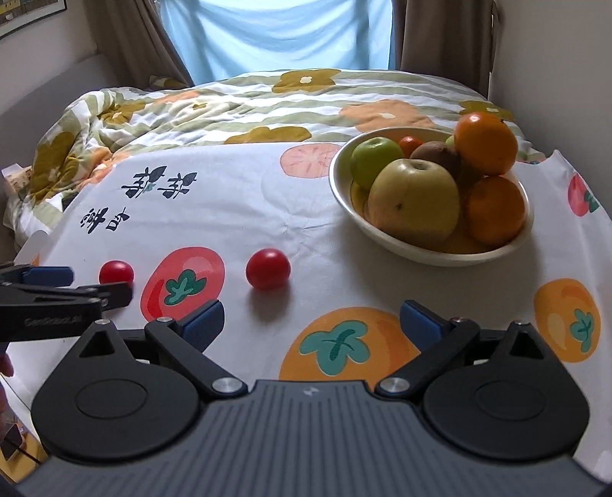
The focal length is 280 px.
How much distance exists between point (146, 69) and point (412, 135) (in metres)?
1.796

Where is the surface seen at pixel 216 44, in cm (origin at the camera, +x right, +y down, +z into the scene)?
(-53.3, -109.4, 130.7)

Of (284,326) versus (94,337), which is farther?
(284,326)

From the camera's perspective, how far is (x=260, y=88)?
1.073m

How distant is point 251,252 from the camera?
0.240 meters

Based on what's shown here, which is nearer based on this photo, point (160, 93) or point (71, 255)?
point (71, 255)

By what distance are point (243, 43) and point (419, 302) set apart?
5.385 ft

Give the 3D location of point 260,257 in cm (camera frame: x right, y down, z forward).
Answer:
(-3.5, 1.6, 20.5)

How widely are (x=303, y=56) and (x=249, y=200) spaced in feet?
4.654

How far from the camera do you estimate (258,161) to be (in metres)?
0.338

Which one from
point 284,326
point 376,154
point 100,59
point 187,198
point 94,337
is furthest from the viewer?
point 100,59

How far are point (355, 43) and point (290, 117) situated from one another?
0.874m

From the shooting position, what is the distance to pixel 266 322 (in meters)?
0.194

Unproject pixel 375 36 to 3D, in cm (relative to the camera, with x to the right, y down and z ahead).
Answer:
(35.5, -106.1, 123.1)

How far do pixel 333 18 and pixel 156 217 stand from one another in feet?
4.799

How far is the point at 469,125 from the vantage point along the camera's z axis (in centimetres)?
19.6

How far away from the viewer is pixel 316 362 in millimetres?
171

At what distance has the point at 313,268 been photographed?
8.81 inches

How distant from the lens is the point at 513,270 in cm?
19.9

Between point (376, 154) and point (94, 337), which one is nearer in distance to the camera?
point (94, 337)

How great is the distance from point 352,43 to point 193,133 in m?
1.012

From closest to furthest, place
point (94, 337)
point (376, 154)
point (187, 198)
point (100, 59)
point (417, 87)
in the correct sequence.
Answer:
point (94, 337), point (376, 154), point (187, 198), point (417, 87), point (100, 59)

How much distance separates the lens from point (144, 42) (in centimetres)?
118.2
